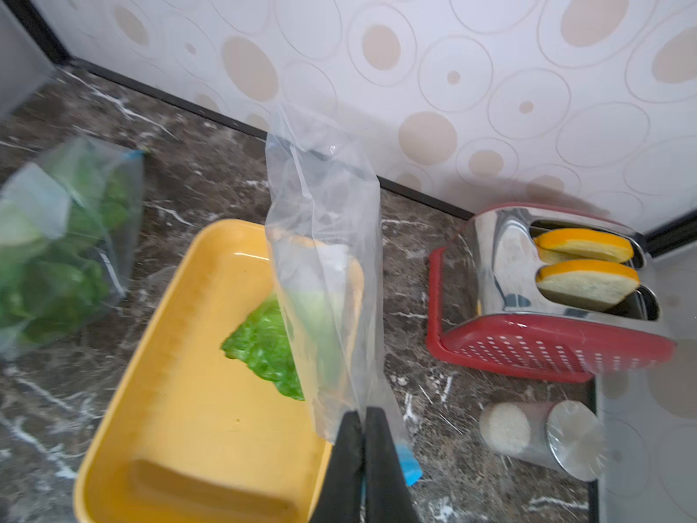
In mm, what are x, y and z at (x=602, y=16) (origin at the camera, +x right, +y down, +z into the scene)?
(277, -248, 301)

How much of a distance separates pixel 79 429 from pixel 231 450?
19.0 cm

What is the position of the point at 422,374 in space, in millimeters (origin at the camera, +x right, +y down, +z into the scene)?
(117, 164, 452)

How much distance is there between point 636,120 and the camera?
36.4 centimetres

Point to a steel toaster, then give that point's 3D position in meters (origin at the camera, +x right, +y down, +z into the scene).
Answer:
(512, 262), at (0.195, 0.001, 0.335)

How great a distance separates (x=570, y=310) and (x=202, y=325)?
475mm

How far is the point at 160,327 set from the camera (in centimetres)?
38.3

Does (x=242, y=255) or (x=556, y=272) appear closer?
(x=556, y=272)

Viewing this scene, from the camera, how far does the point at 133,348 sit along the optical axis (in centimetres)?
42.9

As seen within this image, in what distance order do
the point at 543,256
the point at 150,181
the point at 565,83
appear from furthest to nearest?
1. the point at 150,181
2. the point at 565,83
3. the point at 543,256

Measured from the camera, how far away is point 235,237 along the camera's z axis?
461mm

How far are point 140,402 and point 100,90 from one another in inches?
22.48

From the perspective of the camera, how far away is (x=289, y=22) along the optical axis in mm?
437

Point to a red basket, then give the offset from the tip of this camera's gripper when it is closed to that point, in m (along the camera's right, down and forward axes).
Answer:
[535,353], offset (0.229, 0.057, 0.259)

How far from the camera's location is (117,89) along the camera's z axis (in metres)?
0.60

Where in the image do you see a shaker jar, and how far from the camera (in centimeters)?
[535,434], 32.3 centimeters

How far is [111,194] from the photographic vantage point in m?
0.42

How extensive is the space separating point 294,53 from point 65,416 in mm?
572

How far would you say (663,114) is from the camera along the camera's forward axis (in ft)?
1.14
